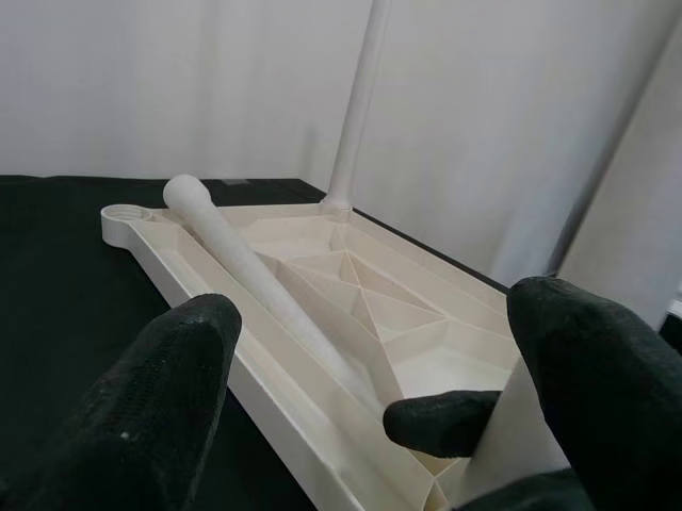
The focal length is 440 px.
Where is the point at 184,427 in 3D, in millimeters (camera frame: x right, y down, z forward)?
(-25, 28, 69)

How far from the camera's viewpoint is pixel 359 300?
0.40m

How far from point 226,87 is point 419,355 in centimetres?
59.1

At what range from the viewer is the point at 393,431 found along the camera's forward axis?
16.5 cm

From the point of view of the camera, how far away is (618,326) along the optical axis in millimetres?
72

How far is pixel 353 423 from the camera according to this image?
0.749 ft

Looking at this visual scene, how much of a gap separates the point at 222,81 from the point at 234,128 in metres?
0.08

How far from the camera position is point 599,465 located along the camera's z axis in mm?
69

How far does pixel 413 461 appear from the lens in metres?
0.20

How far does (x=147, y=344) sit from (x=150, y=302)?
0.934 feet

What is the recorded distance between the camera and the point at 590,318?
0.07 m

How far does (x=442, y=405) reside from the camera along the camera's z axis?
167 millimetres

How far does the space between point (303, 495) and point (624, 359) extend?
179 mm

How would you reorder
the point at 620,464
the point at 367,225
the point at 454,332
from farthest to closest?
the point at 367,225
the point at 454,332
the point at 620,464

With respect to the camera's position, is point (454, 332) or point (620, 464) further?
point (454, 332)

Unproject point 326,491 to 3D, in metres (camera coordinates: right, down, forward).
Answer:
(-0.008, 0.102, 0.186)

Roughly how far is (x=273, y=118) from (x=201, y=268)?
534 millimetres

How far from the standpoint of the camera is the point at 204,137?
759 mm

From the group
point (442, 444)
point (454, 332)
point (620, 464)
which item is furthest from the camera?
point (454, 332)

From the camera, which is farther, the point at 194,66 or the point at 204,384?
the point at 194,66

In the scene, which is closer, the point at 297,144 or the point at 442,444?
the point at 442,444

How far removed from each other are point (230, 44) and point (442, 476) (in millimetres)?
724

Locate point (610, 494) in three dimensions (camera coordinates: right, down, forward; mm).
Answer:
(41, 37, 67)
